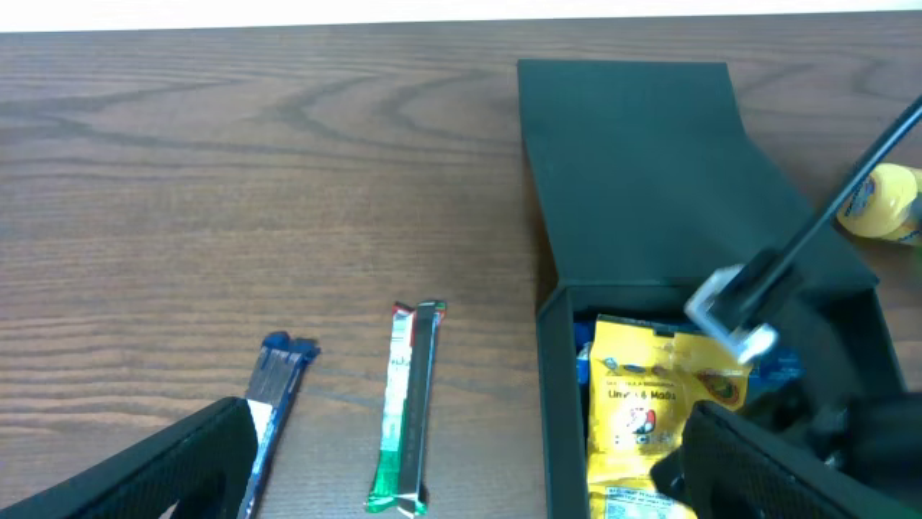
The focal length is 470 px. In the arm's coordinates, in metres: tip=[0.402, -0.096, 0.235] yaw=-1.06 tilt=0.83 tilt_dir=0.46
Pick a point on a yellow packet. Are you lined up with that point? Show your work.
Yellow packet: pixel (657, 372)
Where the gripper would land if lowered straight down: (442, 437)
Gap right in the image ≈ 0.133 m
Gap up in the image ≈ 0.039 m
Image right, in the arm's axes = (cos(yaw), sin(yaw)) = (cos(-1.06), sin(-1.06)) = (0.489, -0.872)
Image up, in the arm's axes = (-sin(yaw), cos(yaw)) = (0.872, 0.489)
Move = gap right × image right + gap up × image up = 0.133 × (0.489, -0.872) + 0.039 × (0.872, 0.489) = (0.099, -0.097) m
New position = tip + move = (0.402, -0.096) + (0.099, -0.097) = (0.501, -0.193) m
Length of the move = √(0.099² + (-0.097)²) = 0.139 m
Lined up (within 0.02 m)? 0.139 ≥ 0.02, so no
